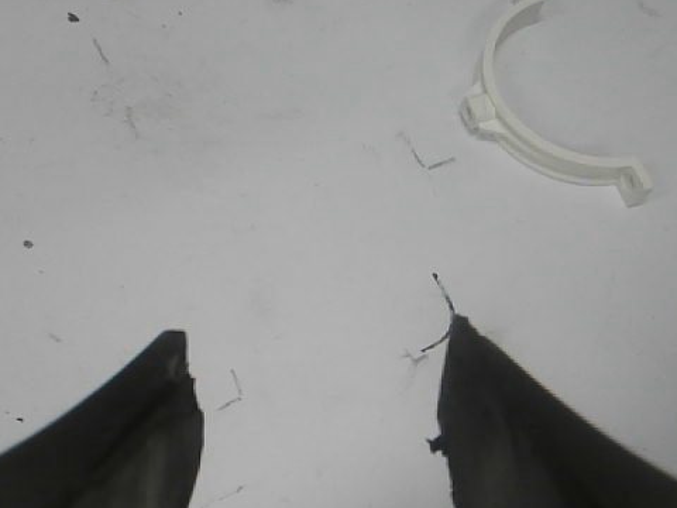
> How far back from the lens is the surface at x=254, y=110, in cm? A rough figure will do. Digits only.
38
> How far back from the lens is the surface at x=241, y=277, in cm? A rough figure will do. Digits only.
34
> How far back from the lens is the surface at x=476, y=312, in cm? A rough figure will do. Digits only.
34
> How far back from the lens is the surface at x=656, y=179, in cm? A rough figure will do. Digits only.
38
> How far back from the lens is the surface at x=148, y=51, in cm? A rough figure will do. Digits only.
39
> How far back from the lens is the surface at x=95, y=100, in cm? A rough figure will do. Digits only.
38
